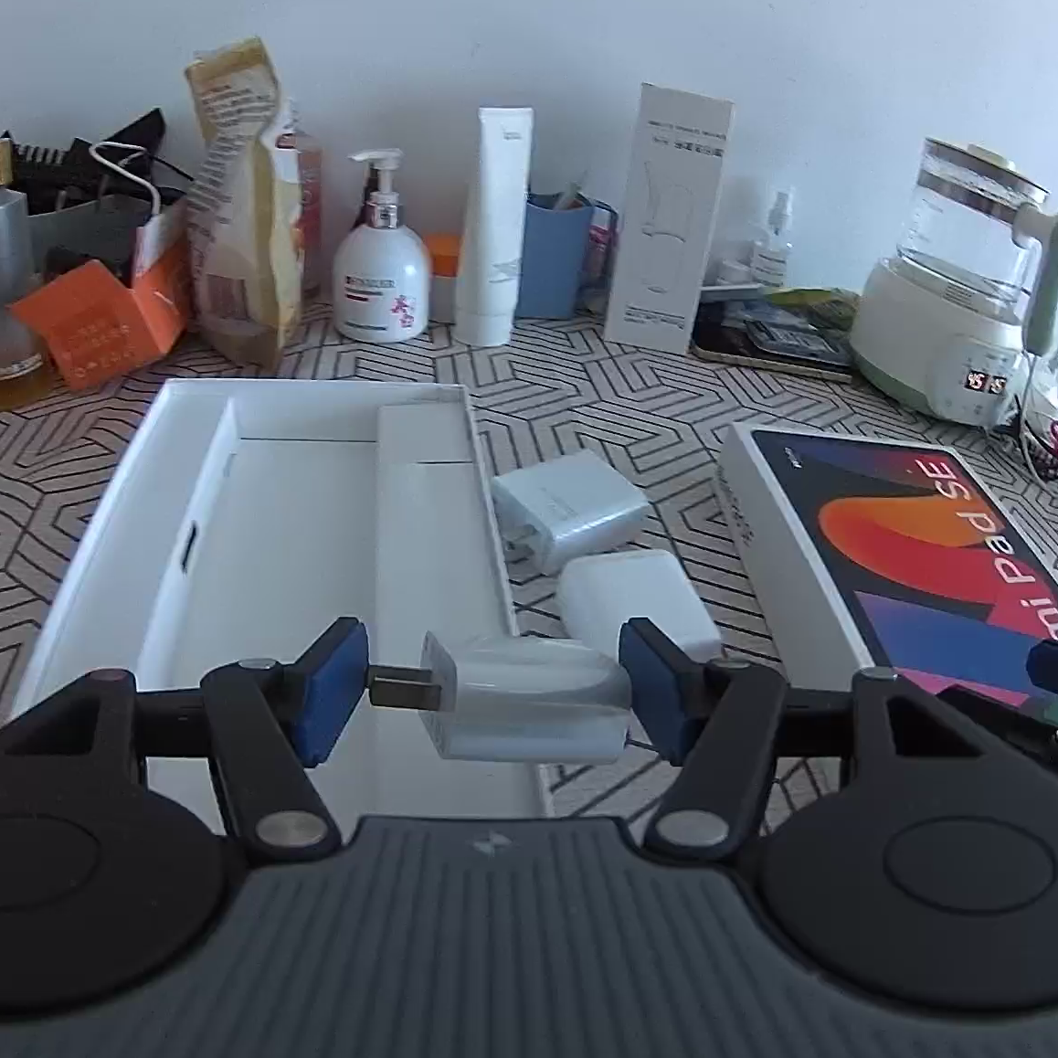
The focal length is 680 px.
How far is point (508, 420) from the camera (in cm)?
43.2
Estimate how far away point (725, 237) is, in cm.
61.4
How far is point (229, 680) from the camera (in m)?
0.094
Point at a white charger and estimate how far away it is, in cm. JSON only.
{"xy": [526, 700], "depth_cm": 13.0}
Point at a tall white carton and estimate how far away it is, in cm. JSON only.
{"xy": [672, 218], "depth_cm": 48.9}
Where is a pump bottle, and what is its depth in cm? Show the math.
Position in the image: (382, 273)
Endpoints: (340, 247), (424, 247)
Apparent size = 424 - 340 = 84 px
Actual size: about 6.3 cm
Distance from the camera = focal length * actual size / apparent size = 680 * 6.3 / 84 = 51.0 cm
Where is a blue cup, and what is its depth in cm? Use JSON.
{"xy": [555, 255], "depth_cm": 54.3}
